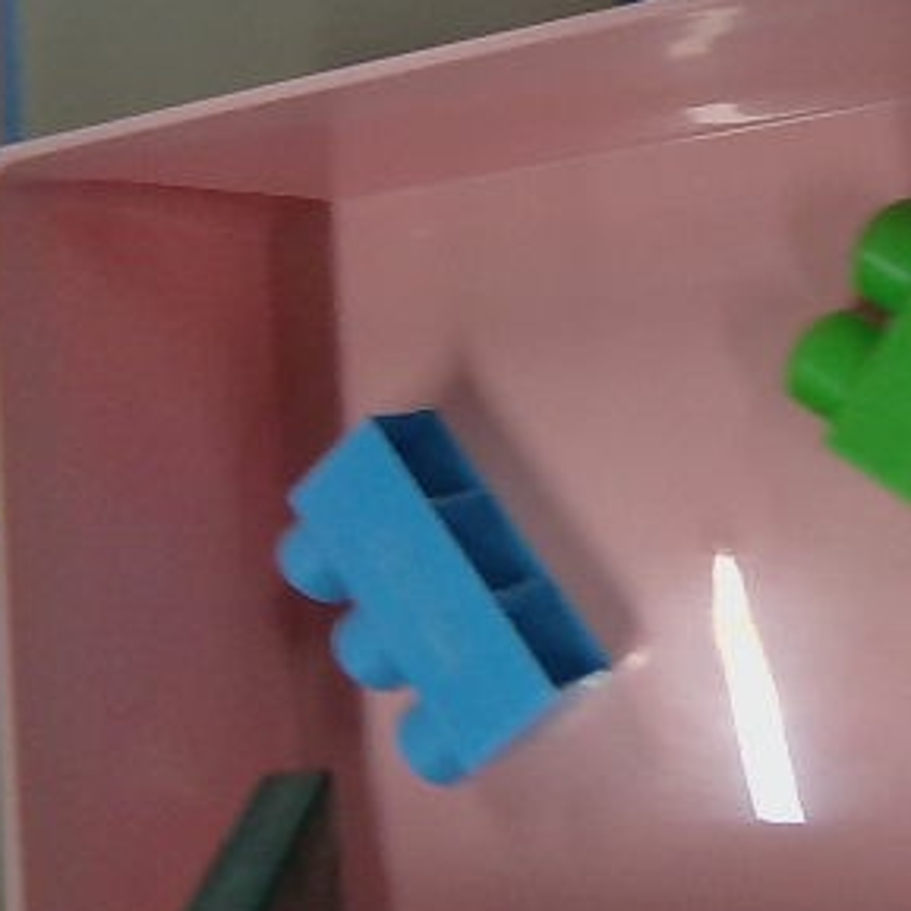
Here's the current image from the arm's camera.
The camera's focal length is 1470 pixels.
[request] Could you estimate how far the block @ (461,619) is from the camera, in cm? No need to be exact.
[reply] approx. 39cm
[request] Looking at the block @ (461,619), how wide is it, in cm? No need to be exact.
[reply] approx. 6cm
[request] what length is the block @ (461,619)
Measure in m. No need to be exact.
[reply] approx. 0.09m
